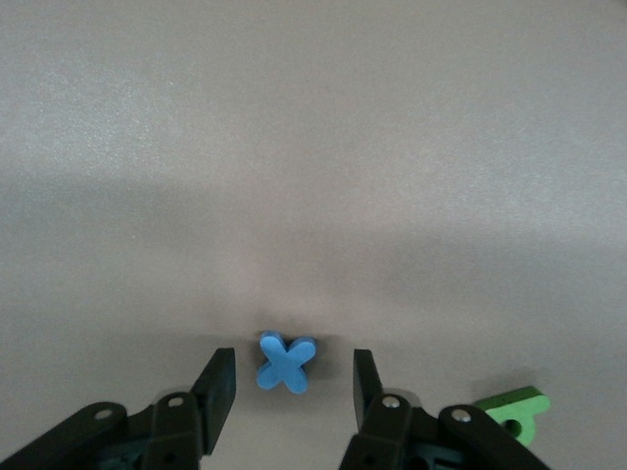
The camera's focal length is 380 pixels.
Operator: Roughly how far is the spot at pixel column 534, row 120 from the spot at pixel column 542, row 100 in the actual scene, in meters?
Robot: 0.009 m
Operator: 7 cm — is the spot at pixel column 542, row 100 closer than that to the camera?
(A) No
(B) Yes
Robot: A
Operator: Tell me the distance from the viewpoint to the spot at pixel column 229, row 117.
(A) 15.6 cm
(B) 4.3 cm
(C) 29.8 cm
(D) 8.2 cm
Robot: A
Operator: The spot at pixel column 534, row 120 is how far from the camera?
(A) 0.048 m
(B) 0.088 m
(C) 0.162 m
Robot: C
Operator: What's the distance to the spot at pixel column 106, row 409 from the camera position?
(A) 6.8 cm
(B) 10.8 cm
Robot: B
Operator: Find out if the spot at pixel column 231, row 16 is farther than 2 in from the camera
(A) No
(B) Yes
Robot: B
